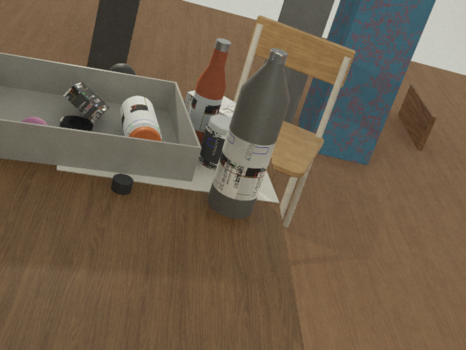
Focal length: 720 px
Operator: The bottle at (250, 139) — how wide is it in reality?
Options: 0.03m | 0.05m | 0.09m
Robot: 0.09m
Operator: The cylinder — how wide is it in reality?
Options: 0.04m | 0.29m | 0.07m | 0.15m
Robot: 0.04m
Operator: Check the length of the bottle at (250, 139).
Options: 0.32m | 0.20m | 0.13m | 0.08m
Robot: 0.32m
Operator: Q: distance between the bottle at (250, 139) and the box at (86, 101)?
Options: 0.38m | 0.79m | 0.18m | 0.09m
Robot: 0.38m
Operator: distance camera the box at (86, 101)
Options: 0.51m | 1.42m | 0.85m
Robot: 1.42m
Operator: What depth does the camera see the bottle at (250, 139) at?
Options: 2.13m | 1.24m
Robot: 1.24m
